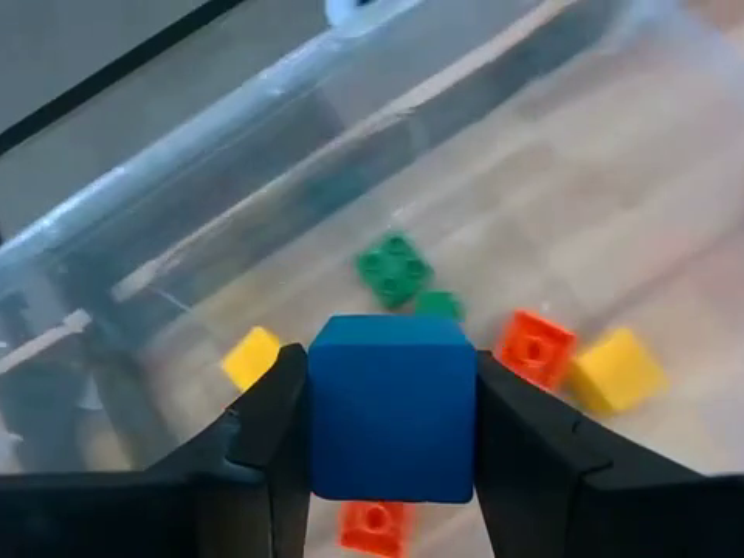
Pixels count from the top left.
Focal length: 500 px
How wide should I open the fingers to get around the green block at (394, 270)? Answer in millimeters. 33
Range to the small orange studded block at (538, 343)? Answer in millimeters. 243
